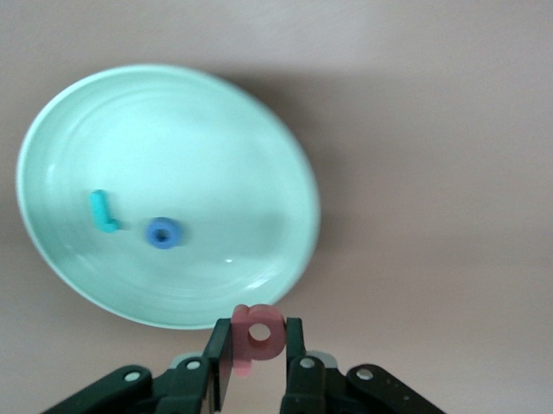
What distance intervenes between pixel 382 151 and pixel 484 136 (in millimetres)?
73

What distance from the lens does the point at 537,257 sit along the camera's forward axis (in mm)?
281

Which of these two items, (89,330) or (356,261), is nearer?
(356,261)

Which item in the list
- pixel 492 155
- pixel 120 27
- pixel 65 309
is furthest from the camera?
pixel 65 309

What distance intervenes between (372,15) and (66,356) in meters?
0.39

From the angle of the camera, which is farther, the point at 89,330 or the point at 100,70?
the point at 89,330

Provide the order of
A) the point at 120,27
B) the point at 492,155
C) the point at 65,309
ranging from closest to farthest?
the point at 120,27
the point at 492,155
the point at 65,309

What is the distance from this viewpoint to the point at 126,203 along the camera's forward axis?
0.811 feet

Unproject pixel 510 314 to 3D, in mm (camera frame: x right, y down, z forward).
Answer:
(214, 96, 308)

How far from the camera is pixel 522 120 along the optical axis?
23.1 centimetres

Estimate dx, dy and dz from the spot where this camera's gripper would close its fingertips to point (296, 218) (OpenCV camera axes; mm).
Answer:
(23, -57, 77)

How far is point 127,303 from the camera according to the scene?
0.27 m

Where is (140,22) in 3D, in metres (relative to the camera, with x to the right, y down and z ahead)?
(-0.084, -0.114, 0.202)

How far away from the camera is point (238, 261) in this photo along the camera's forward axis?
10.54 inches

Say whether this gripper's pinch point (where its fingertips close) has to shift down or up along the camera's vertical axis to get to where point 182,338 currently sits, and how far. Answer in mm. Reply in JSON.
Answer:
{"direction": "down", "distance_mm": 58}

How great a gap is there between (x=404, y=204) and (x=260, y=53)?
151mm

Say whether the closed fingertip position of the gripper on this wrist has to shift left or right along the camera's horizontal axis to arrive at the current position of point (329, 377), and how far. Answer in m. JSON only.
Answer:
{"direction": "right", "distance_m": 0.028}

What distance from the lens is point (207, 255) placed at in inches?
10.50

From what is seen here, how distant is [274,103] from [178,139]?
2.73 inches

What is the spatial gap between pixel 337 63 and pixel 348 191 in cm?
9.0

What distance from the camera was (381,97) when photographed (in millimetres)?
223

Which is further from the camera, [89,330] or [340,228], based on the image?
[89,330]

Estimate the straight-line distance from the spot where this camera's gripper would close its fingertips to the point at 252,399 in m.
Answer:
0.23

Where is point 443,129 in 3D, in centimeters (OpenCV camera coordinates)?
(11.5, -5.7, 23.3)

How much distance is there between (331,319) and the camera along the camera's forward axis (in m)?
0.30

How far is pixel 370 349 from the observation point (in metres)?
0.32

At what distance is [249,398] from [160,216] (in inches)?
8.89
